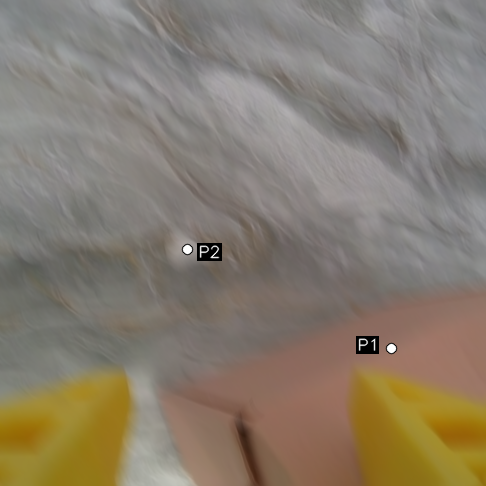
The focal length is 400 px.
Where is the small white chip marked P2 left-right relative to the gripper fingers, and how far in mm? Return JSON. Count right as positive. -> {"right_mm": -29}
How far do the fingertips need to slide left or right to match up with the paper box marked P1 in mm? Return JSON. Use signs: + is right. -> {"right_mm": 49}
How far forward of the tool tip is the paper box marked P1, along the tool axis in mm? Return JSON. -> {"result_mm": 33}
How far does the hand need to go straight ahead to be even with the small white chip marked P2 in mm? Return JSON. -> {"result_mm": 130}
